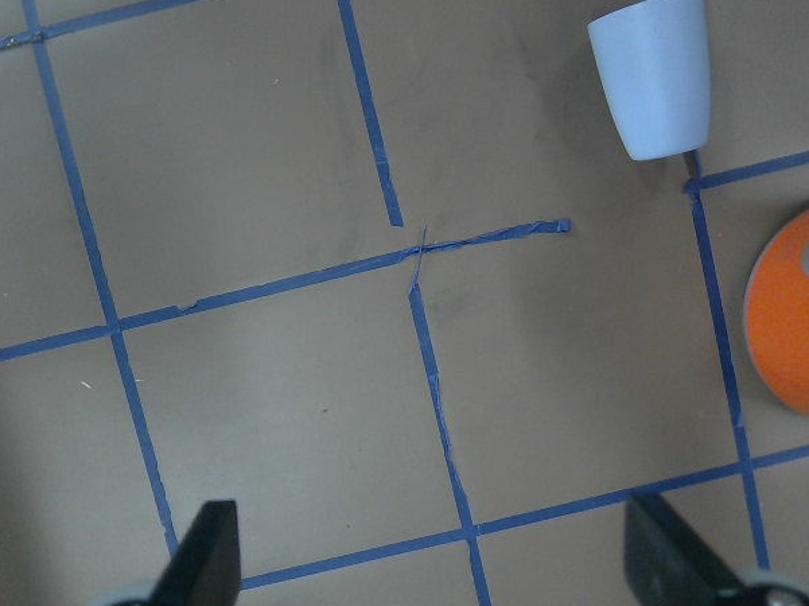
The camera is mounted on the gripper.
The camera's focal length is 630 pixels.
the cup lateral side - Right
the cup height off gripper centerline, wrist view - Up: 18.6 cm
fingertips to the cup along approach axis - 28.6 cm
